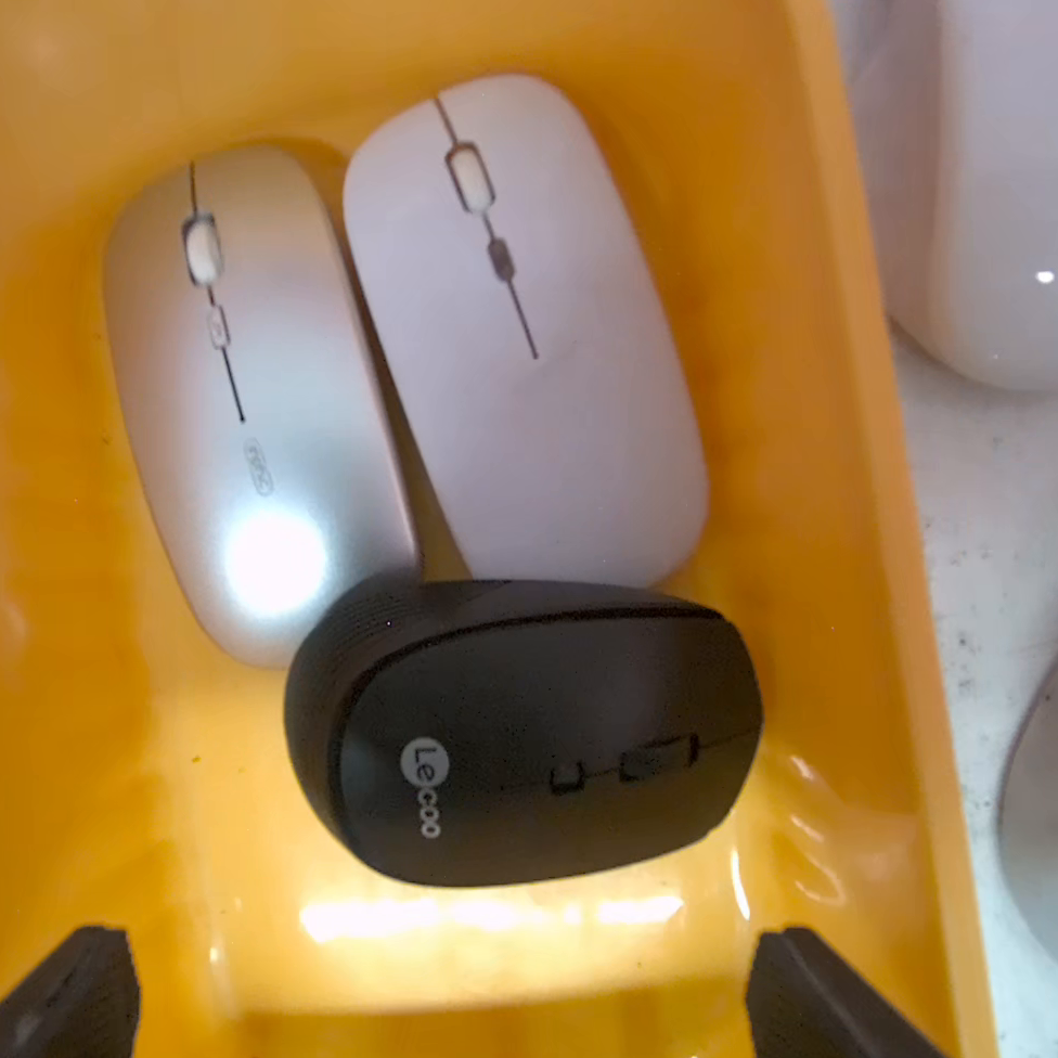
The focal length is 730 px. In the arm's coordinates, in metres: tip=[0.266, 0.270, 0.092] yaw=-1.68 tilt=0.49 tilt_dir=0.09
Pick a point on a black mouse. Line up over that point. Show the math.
Black mouse: at (521, 731)
Going straight down, the gripper lands at: (494, 838)
Gap right in the picture ~ 0.006 m
Gap up in the picture ~ 0.021 m
Picture right, in the arm's axes = (cos(yaw), sin(yaw)) = (cos(-1.68), sin(-1.68)) = (-0.109, -0.994)
Picture up, in the arm's axes = (-sin(yaw), cos(yaw)) = (0.994, -0.109)
Move = gap right * picture right + gap up * picture up = 0.006 * (-0.109, -0.994) + 0.021 * (0.994, -0.109) = (0.020, -0.008) m
Goal = tip + move = (0.266, 0.270) + (0.020, -0.008) = (0.286, 0.262) m
Length of the move = sqrt(0.020**2 + (-0.008)**2) = 0.022 m
Already lined up (within 0.02 m)? 0.022 >= 0.02, so no
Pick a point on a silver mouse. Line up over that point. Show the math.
Silver mouse: at (237, 391)
Going straight down, the gripper lands at: (494, 838)
Gap right in the picture ~ -0.056 m
Gap up in the picture ~ 0.084 m
Picture right, in the arm's axes = (cos(yaw), sin(yaw)) = (cos(-1.68), sin(-1.68)) = (-0.109, -0.994)
Picture up, in the arm's axes = (-sin(yaw), cos(yaw)) = (0.994, -0.109)
Move = gap right * picture right + gap up * picture up = -0.056 * (-0.109, -0.994) + 0.084 * (0.994, -0.109) = (0.090, 0.047) m
Goal = tip + move = (0.266, 0.270) + (0.090, 0.047) = (0.356, 0.317) m
Length of the move = sqrt(0.090**2 + 0.047**2) = 0.102 m
Already lined up (within 0.02 m)? 0.102 >= 0.02, so no
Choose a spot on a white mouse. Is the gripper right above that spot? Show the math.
White mouse: at (521, 336)
Going straight down, the gripper lands at: (494, 838)
Gap right in the picture ~ 0.005 m
Gap up in the picture ~ 0.095 m
Picture right, in the arm's axes = (cos(yaw), sin(yaw)) = (cos(-1.68), sin(-1.68)) = (-0.109, -0.994)
Picture up, in the arm's axes = (-sin(yaw), cos(yaw)) = (0.994, -0.109)
Move = gap right * picture right + gap up * picture up = 0.005 * (-0.109, -0.994) + 0.095 * (0.994, -0.109) = (0.094, -0.015) m
Goal = tip + move = (0.266, 0.270) + (0.094, -0.015) = (0.360, 0.255) m
Length of the move = sqrt(0.094**2 + (-0.015)**2) = 0.095 m
Lined up (within 0.02 m)? 0.095 >= 0.02, so no
